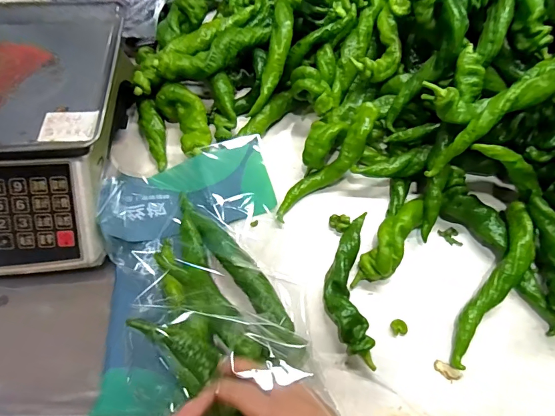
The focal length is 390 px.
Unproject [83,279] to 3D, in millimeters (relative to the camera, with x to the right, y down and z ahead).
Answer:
(-227, 84, 460)

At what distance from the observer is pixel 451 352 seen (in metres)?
0.412

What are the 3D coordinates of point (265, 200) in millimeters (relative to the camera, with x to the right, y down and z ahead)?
(-15, -9, 503)

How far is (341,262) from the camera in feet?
1.431

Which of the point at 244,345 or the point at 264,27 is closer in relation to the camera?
the point at 244,345

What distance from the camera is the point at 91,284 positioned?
1.513 feet

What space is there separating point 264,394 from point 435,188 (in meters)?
0.306

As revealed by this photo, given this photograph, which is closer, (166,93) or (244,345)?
(244,345)

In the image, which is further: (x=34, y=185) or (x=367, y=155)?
(x=367, y=155)

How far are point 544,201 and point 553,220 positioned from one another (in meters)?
0.023

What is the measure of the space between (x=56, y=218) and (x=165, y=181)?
0.449 feet

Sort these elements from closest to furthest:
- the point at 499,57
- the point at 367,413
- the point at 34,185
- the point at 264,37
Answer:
the point at 367,413 < the point at 34,185 < the point at 499,57 < the point at 264,37

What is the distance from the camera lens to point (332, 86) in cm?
55.0

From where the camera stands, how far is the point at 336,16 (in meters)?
0.543

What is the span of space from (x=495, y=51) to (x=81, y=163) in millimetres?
492

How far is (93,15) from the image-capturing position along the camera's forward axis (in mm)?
513

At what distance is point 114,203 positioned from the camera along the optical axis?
0.464m

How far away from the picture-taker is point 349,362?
414 mm

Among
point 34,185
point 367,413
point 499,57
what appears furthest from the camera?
point 499,57

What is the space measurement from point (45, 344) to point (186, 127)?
30.9 cm

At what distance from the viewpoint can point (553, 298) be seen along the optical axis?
15.85 inches

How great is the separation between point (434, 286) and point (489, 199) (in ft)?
0.476

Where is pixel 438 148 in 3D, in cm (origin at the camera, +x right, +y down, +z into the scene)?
(19.2, -7.1, 45.7)
